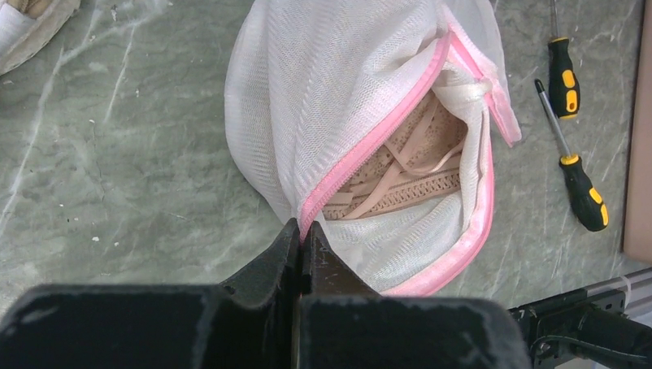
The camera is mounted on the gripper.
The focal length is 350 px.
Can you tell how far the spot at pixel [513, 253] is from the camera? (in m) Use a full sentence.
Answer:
From the lens, the spot at pixel [513, 253] is about 0.38 metres away.
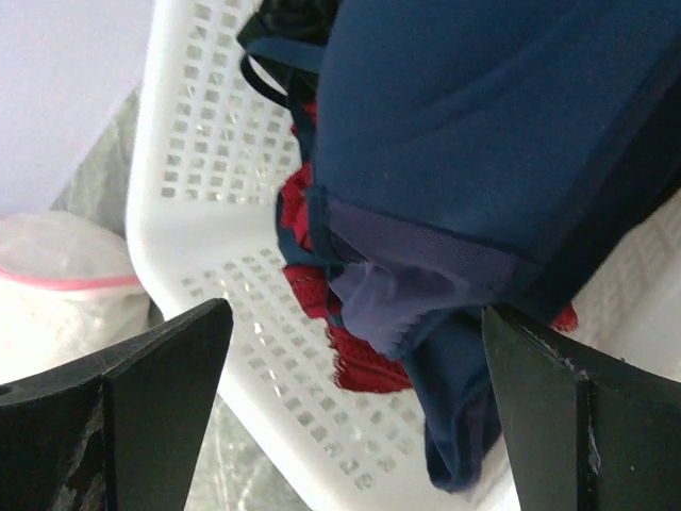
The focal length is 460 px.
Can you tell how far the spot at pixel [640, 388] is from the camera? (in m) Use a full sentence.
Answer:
From the lens, the spot at pixel [640, 388] is about 0.07 metres away.
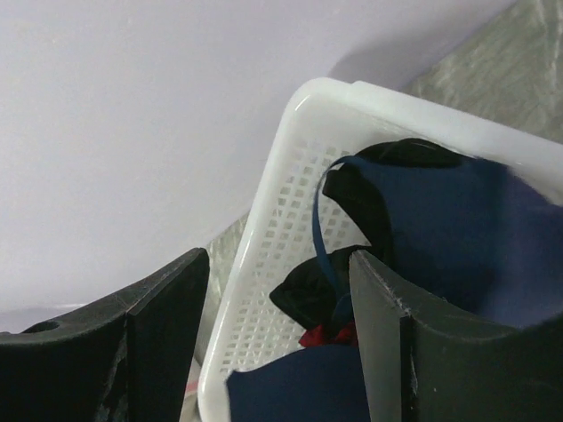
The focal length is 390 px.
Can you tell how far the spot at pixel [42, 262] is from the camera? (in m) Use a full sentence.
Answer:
From the lens, the spot at pixel [42, 262] is about 0.58 metres away.
